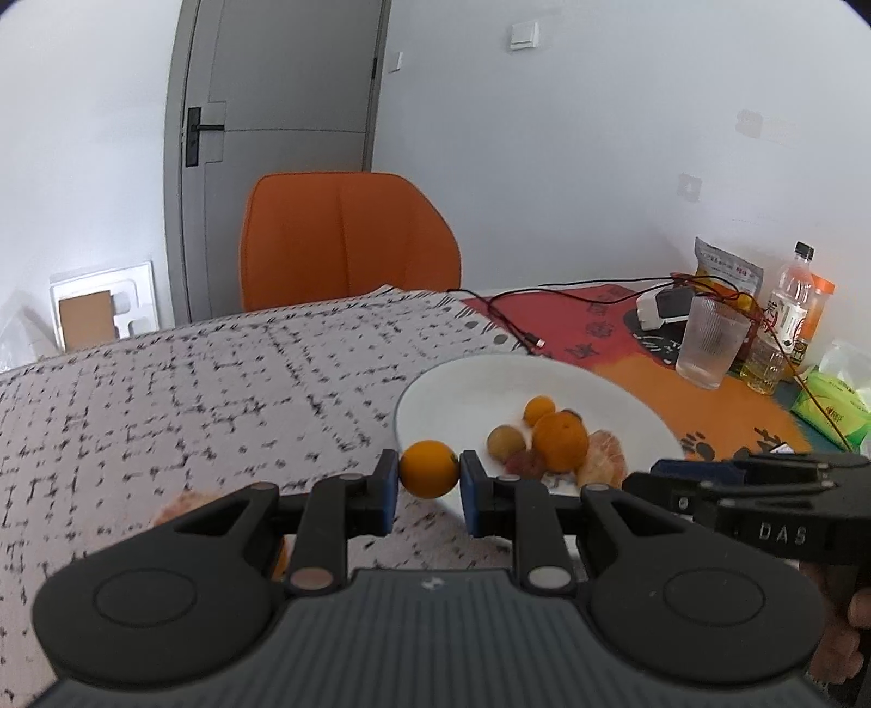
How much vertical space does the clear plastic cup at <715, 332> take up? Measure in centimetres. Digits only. 9.8
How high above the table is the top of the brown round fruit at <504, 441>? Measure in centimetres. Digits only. 2.8
